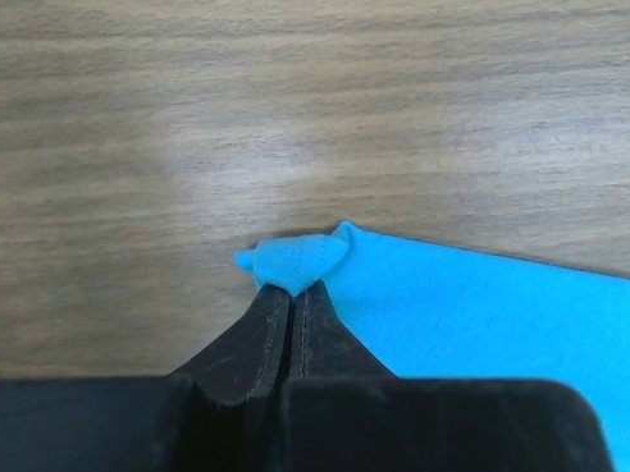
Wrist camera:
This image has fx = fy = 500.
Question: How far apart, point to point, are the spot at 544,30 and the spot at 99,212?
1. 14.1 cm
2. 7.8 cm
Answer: 1. 14.1 cm

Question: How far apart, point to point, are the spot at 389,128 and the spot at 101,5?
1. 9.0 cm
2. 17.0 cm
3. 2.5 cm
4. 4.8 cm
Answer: 1. 9.0 cm

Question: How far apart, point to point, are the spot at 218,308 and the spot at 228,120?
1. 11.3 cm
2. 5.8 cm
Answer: 2. 5.8 cm

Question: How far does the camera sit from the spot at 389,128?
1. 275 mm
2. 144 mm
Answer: 2. 144 mm

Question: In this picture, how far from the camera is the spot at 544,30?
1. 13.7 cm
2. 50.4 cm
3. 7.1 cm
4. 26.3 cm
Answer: 1. 13.7 cm

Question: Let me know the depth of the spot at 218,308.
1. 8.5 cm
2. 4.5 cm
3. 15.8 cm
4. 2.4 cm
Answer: 3. 15.8 cm

